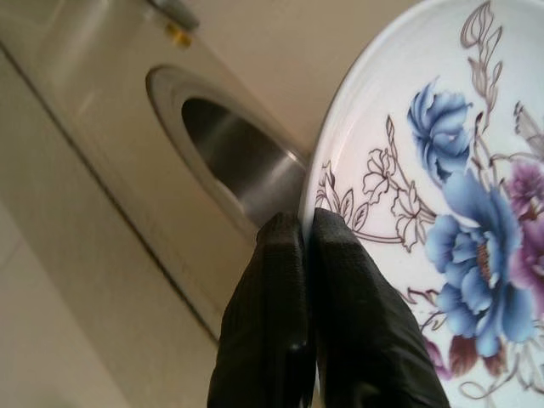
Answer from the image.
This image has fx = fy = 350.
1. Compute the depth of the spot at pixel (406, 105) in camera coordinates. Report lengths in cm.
12.4 cm
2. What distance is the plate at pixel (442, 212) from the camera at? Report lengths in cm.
13.3 cm
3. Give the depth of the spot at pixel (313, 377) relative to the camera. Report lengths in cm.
6.1 cm
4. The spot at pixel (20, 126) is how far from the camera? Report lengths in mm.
202 mm
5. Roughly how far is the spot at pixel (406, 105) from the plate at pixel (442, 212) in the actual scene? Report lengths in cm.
4.4 cm
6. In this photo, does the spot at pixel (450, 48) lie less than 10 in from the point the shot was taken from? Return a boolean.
true
